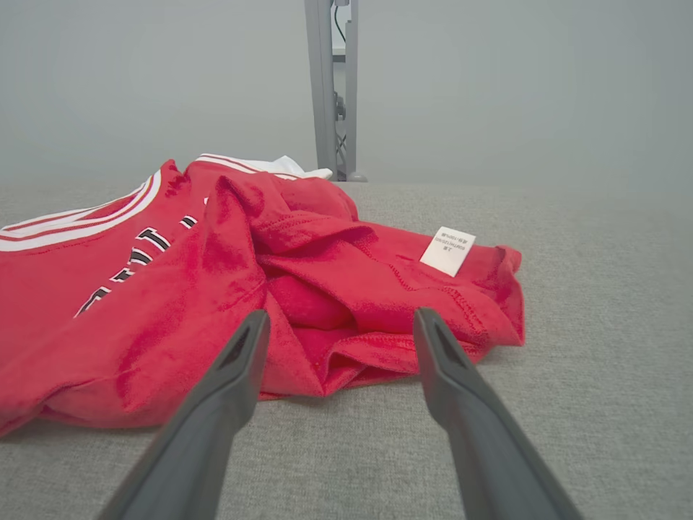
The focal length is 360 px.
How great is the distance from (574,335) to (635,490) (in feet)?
0.253

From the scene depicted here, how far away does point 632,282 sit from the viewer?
23.3cm

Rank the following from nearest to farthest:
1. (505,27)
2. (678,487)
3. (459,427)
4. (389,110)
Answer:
(459,427)
(678,487)
(505,27)
(389,110)

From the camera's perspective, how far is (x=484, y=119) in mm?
553

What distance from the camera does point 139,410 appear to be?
132 mm

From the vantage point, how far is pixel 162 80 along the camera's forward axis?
0.543 meters

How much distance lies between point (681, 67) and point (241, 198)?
62.3 centimetres

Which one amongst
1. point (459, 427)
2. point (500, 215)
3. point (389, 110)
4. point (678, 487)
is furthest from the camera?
point (389, 110)

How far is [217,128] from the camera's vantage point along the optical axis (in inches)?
23.33

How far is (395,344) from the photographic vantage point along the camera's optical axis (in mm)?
165

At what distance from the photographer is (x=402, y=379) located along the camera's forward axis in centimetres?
17.1

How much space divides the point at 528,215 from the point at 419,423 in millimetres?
218

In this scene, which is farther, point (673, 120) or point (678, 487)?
point (673, 120)

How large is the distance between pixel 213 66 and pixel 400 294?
52.4cm

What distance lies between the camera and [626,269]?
0.244 metres

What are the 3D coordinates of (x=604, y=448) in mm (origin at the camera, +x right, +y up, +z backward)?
(109, -79, -150)

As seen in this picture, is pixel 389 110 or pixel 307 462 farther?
pixel 389 110

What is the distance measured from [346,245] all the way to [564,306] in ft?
0.441

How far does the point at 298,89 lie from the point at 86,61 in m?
0.330

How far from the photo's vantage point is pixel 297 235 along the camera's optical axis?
7.56 inches

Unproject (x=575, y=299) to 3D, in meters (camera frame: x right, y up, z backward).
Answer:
(0.139, -0.024, -0.219)

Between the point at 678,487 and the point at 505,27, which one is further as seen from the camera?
the point at 505,27

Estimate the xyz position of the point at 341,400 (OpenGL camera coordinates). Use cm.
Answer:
(-0.2, -6.4, -16.2)
